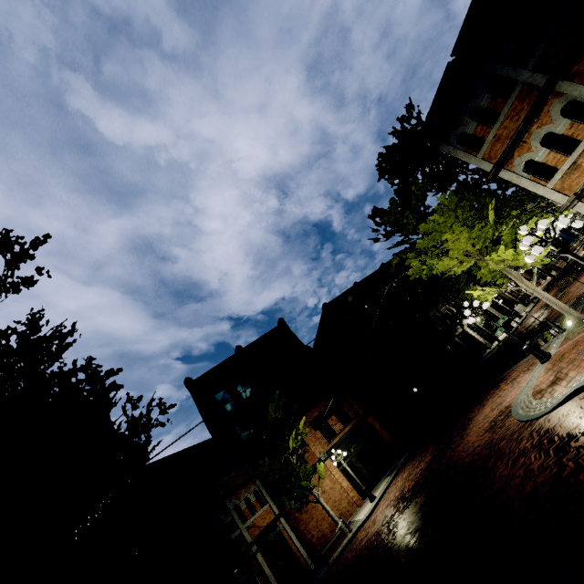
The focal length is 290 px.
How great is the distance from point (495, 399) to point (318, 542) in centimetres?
1447

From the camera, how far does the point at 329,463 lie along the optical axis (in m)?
21.7

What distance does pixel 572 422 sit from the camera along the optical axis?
23.2 feet

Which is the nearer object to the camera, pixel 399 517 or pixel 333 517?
pixel 399 517

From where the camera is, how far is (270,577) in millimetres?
15633

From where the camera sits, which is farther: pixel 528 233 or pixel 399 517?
pixel 399 517

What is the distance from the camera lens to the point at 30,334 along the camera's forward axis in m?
5.38

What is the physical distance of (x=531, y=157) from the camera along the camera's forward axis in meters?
11.0

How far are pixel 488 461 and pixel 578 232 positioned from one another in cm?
1683

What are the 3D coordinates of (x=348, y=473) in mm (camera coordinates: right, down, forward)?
(4156, 13414, 21625)

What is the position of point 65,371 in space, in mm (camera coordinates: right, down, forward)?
(-4966, 1749, 6395)

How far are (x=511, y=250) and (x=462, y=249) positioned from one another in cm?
218

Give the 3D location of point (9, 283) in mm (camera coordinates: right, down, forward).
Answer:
(-5070, -156, 5242)

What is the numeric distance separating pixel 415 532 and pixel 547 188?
43.2ft

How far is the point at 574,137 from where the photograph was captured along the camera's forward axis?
994 cm

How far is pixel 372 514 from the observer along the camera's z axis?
1661cm

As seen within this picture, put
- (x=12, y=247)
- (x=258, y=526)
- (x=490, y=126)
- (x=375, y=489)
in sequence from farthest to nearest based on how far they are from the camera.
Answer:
1. (x=375, y=489)
2. (x=258, y=526)
3. (x=490, y=126)
4. (x=12, y=247)

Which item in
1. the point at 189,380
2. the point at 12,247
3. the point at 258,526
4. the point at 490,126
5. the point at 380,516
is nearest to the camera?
the point at 12,247

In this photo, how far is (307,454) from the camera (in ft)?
72.9

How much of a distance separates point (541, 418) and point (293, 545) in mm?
16951

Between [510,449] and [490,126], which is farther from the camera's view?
[490,126]

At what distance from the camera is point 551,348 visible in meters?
12.6

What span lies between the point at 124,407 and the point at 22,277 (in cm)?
719
